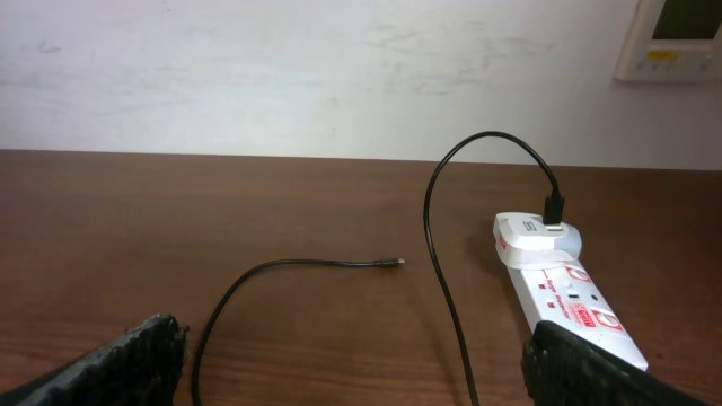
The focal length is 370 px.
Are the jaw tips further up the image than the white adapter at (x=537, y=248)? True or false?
False.
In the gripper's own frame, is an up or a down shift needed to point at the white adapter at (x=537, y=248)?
Down.
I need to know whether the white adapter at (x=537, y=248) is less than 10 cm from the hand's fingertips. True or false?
False.
